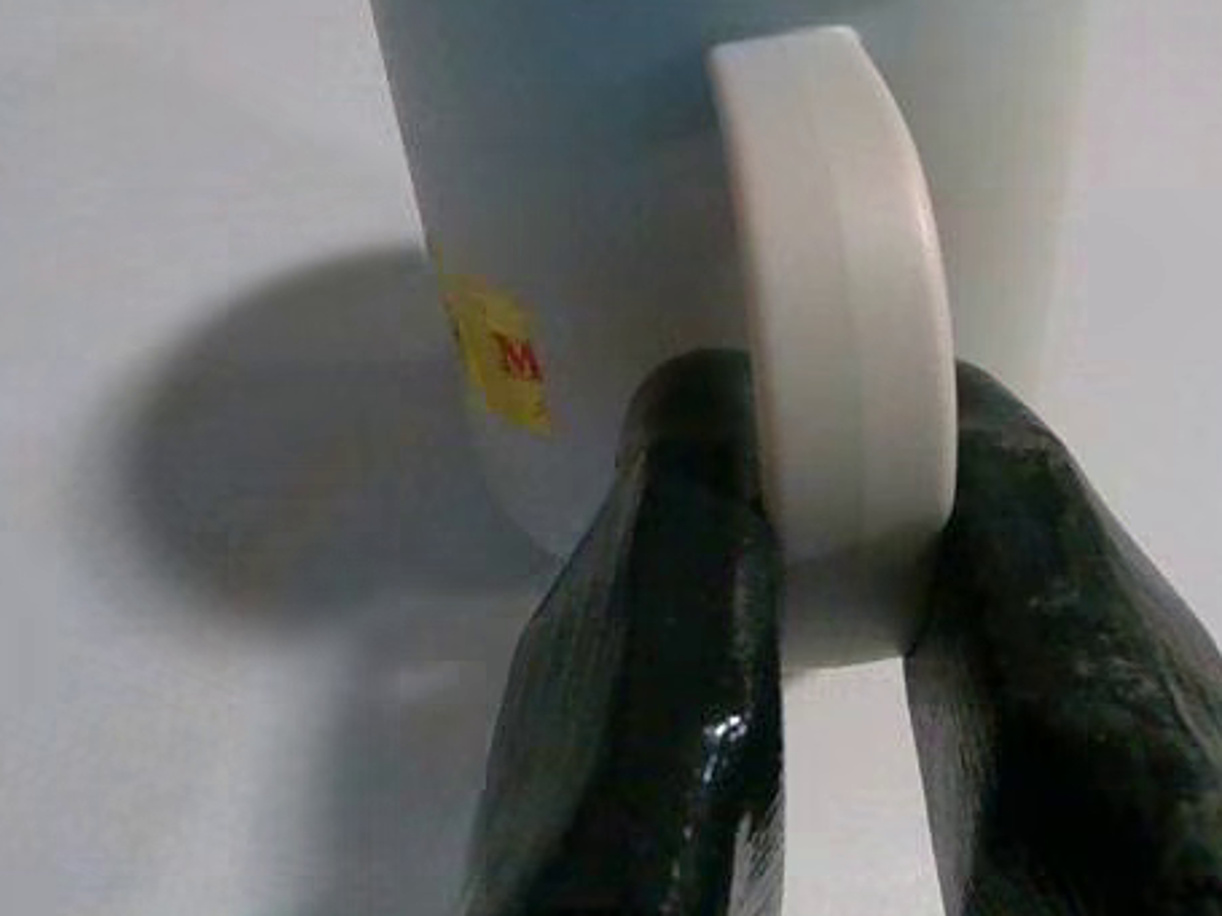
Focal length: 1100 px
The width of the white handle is 0.5 inches.
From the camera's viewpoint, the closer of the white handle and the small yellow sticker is the white handle.
